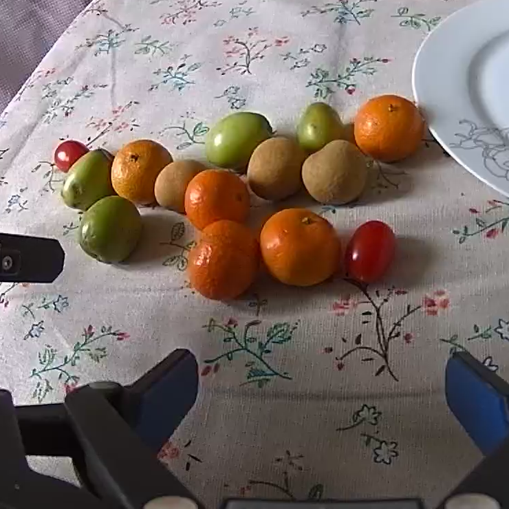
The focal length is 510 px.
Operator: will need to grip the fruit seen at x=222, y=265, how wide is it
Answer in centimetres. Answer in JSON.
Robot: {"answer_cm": 2.8}
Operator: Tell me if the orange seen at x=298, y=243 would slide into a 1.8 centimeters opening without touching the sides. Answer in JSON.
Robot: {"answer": false}
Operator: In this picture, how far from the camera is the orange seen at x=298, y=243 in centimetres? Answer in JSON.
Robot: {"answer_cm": 19.6}
